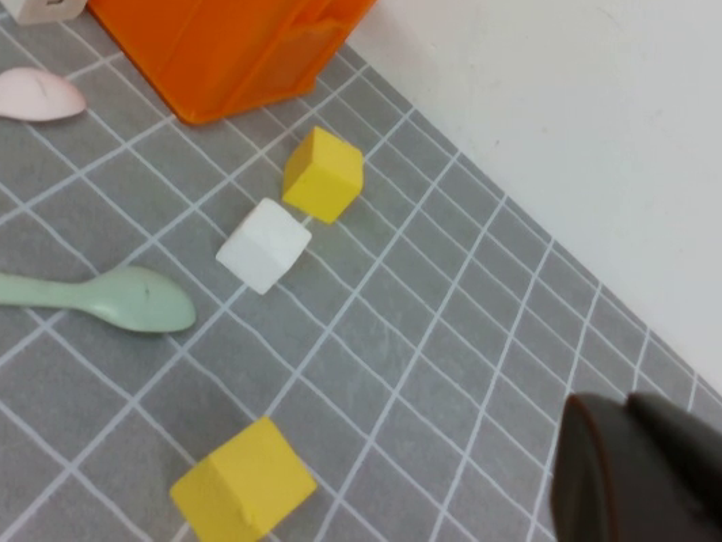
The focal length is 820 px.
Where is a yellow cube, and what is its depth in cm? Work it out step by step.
Position in the image: (323, 181)
Endpoints: (305, 210), (343, 141)
Size in pixels = sqrt((343 - 305)^2 + (210 - 141)^2) = 79 px
Real size: about 4.7 cm
Distance from the camera = focal length * real size / size in pixels = 820 * 4.7 / 79 = 48.8 cm
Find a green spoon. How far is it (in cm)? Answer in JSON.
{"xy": [133, 298], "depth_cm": 35.9}
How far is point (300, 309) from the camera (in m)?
0.436
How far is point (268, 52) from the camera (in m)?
0.454
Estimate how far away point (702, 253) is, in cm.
60.3
